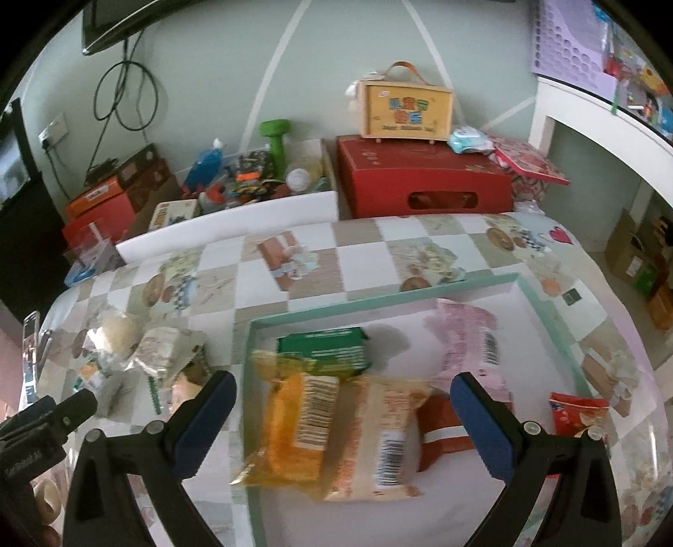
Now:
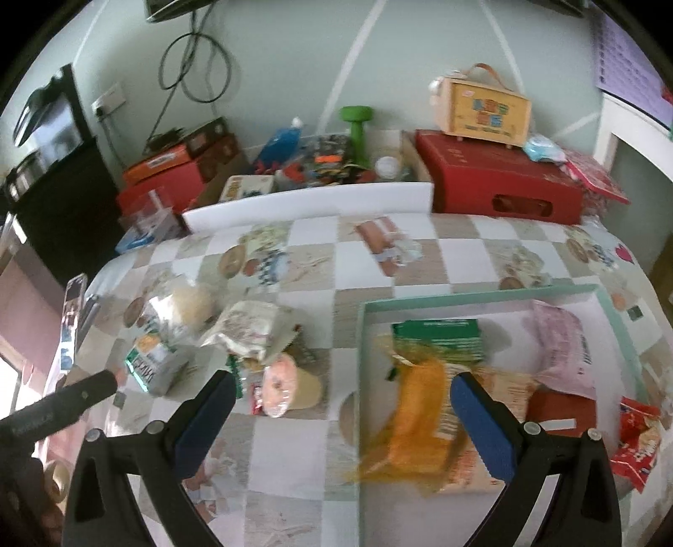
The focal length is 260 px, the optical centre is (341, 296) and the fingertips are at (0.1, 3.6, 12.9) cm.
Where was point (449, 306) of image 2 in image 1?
[337, 316]
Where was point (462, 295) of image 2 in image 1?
[354, 302]
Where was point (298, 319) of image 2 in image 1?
[197, 341]
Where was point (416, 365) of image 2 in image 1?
[280, 380]
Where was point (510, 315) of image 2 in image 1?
[410, 317]
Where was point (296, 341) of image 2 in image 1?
[199, 360]
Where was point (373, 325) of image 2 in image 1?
[259, 341]
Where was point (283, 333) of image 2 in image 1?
[183, 354]
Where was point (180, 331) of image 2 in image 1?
[112, 358]
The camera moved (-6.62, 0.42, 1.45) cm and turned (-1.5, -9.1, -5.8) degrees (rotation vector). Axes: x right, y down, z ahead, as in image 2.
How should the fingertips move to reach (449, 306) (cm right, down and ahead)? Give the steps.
In image 1: (337, 316)
Lens distortion: too large to triangulate
Estimated depth ≈ 22.2 cm
Right of the camera ≈ 9.9 cm
Down from the camera ≈ 0.9 cm
Offset = (right, down, depth) - fingertips = (9.9, 0.9, 22.2) - (0.1, 3.6, 12.9) = (9.8, -2.7, 9.3) cm
Between the fingers? no
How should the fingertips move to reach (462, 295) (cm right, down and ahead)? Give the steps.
In image 1: (354, 302)
Lens distortion: too large to triangulate
Estimated depth ≈ 21.3 cm
Right of the camera ≈ 10.8 cm
Down from the camera ≈ -0.1 cm
Offset = (right, down, depth) - fingertips = (10.8, -0.1, 21.3) - (0.1, 3.6, 12.9) = (10.7, -3.7, 8.4) cm
Between the fingers? no
